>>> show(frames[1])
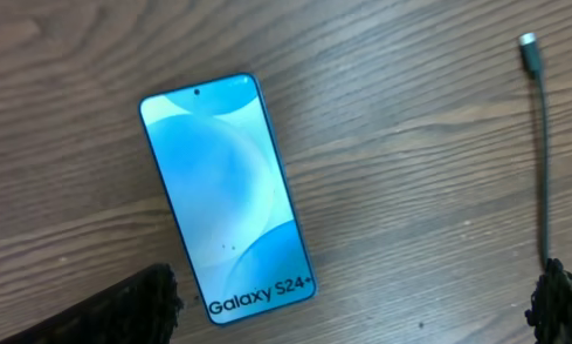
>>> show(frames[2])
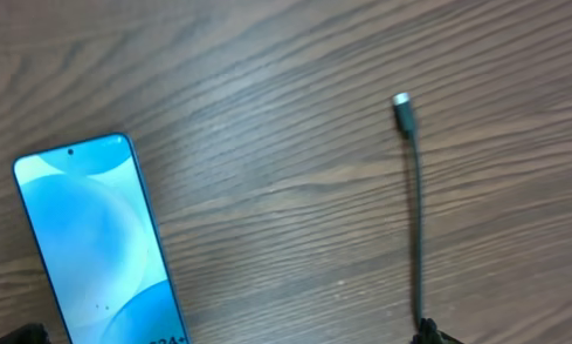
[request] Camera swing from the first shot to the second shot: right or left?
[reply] right
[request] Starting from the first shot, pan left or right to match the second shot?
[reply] right
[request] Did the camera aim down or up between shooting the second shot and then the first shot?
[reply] down
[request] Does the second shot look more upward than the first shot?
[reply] yes
